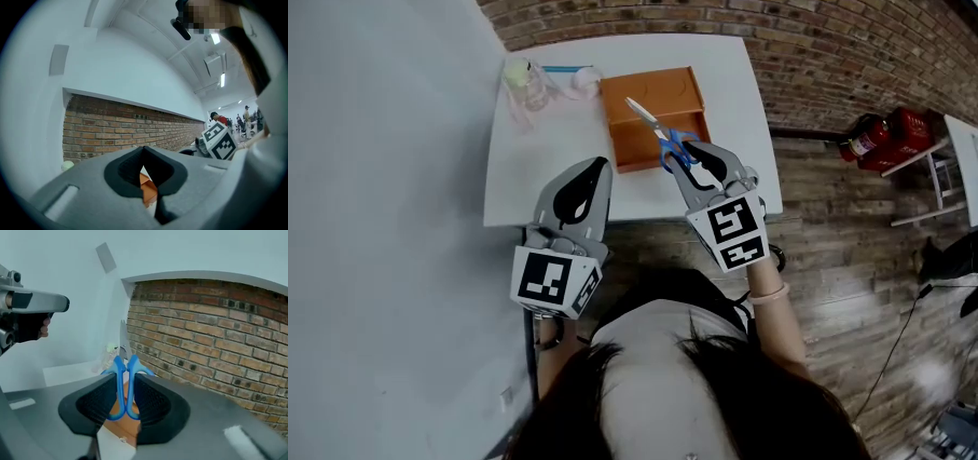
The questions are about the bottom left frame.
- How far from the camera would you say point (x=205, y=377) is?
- Point (x=205, y=377) is at a depth of 21.3 inches.
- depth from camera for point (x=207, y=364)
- The distance between the lens and point (x=207, y=364) is 21.0 inches.
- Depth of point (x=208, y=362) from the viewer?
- By my estimate, point (x=208, y=362) is 20.8 inches from the camera.
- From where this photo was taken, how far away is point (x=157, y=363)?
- By my estimate, point (x=157, y=363) is 27.3 inches from the camera.
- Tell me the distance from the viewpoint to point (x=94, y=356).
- The camera is separated from point (x=94, y=356) by 26.5 inches.
